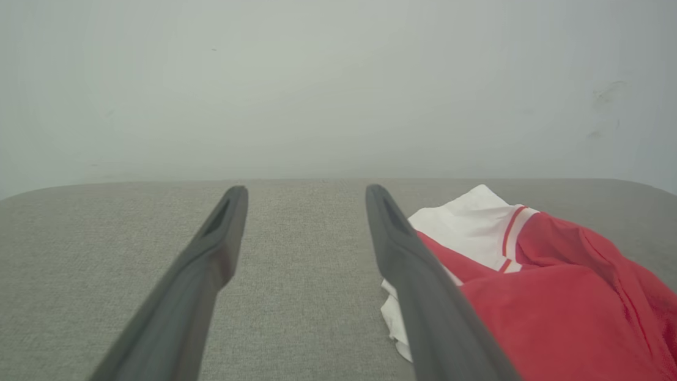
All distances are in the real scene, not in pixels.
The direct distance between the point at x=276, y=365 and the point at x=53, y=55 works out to 625 millimetres.
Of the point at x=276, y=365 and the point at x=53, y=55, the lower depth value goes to the point at x=276, y=365.
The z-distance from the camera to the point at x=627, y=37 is 609 millimetres.
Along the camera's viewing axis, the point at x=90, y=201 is 357 millimetres out.
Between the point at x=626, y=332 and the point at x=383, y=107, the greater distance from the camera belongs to the point at x=383, y=107.
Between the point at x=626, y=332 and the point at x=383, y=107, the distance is 490 millimetres.
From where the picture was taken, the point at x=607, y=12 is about 576 millimetres away.
